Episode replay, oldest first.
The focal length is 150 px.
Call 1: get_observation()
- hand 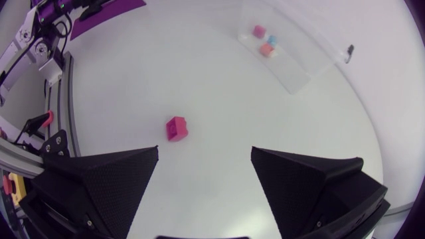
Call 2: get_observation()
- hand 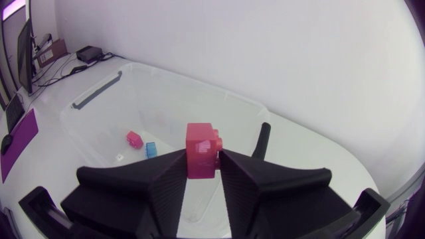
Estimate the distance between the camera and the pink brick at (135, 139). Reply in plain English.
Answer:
I'd say 0.309 m.
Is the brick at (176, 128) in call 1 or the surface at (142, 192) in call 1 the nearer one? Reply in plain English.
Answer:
the surface at (142, 192) in call 1
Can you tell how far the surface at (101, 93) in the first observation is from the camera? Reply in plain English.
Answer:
Around 0.275 m.
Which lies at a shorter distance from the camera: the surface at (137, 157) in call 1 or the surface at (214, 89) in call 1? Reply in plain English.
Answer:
It's the surface at (137, 157) in call 1.
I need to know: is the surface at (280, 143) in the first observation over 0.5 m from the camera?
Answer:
No
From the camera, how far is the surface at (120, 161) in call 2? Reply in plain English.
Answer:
About 0.295 m.
